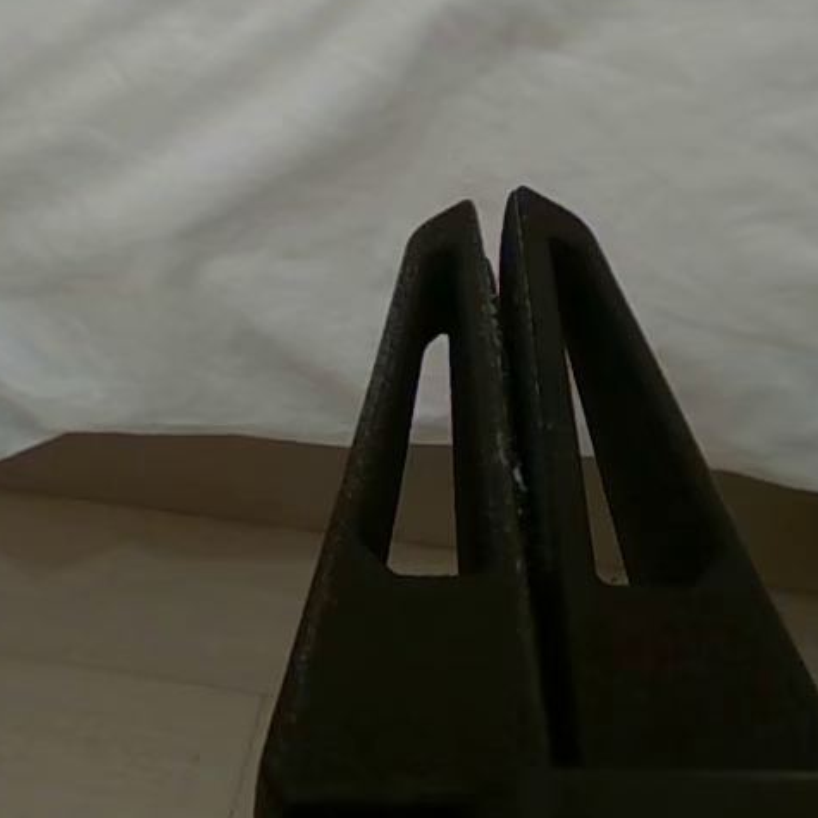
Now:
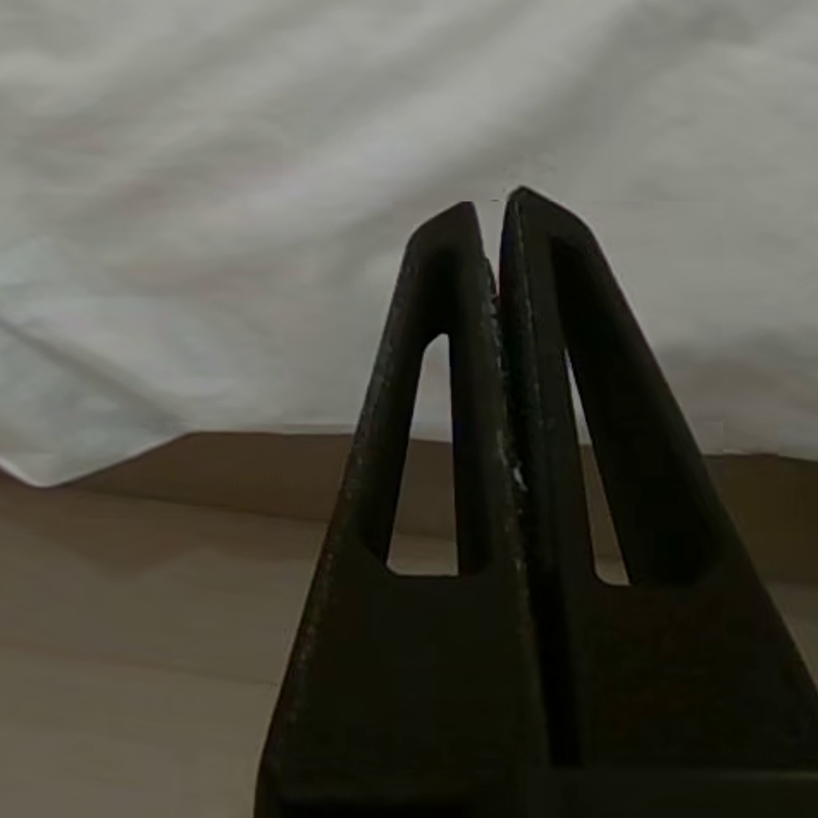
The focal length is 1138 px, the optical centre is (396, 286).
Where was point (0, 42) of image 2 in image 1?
out of view
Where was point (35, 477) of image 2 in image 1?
out of view
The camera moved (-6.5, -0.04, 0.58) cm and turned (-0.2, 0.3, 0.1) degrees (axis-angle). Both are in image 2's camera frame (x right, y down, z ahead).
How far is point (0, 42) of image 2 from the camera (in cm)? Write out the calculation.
Same point in image 1: out of view, so can't triangulate
Depth ≈ 43.1 cm
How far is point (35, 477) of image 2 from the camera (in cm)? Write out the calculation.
Same point in image 1: out of view, so can't triangulate
Depth ≈ 52.4 cm
